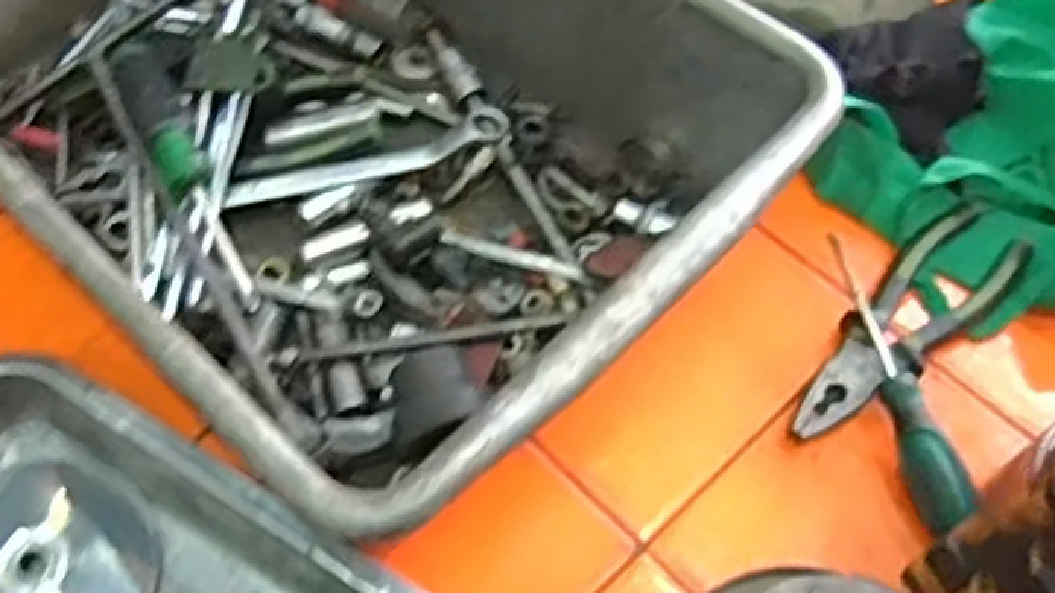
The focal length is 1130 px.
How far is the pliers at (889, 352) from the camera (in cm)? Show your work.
Opposite edges: (791, 436), (1030, 244)
Actual span across the line of sight ~ 17.0 cm
Apparent span = sqrt((1030 - 791)**2 + (436 - 244)**2) = 307 px
Distance from the camera = focal length * actual span / apparent span = 1130 * 17.0 / 307 = 62.6 cm
